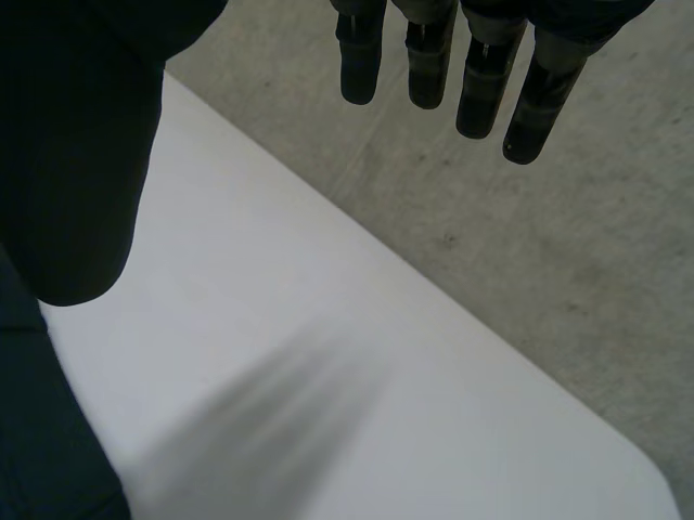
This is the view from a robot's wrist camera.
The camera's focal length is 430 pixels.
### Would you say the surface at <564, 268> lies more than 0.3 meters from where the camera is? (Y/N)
Y

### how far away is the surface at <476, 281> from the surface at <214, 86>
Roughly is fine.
0.60 meters

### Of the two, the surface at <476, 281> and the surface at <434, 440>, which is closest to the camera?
the surface at <434, 440>

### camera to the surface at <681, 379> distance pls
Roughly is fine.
0.59 meters

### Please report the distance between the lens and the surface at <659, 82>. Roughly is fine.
0.52 meters

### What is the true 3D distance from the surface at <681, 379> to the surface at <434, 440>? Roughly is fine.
0.42 meters

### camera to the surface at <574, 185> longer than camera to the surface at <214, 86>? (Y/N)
N

